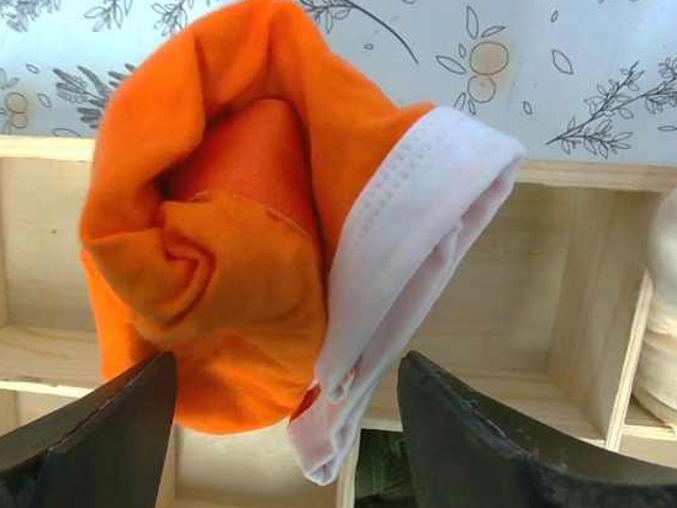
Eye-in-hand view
How far must I push the gripper forward so the fingertips line up with the floral cloth near (640, 78)? Answer in centimeters. Number only.
9
For the next grasp on the floral cloth near (640, 78), shift left or shift right?
right
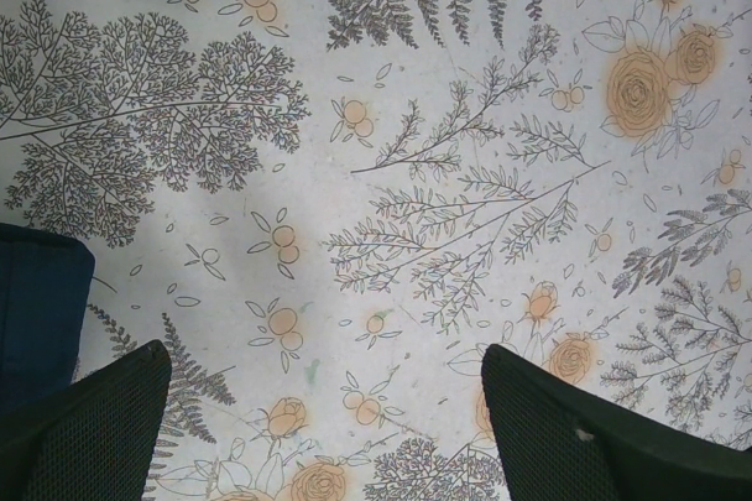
How far must I push the gripper forward so the fingertips line up with the floral cloth near (381, 175)? Answer in centimeters. Number only.
11
For the next grasp on the floral cloth near (381, 175), shift left or shift right?
right
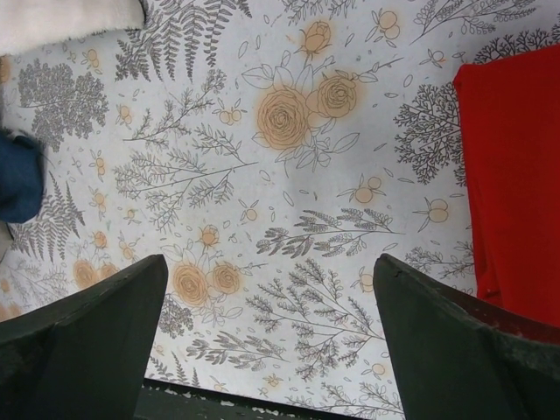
How far must I push the gripper forward so the fingertips line up with the red cloth near (549, 100)? Answer in centimeters. Number only.
7
For the next grasp on the dark blue cloth near (3, 159), shift left or shift right?
left
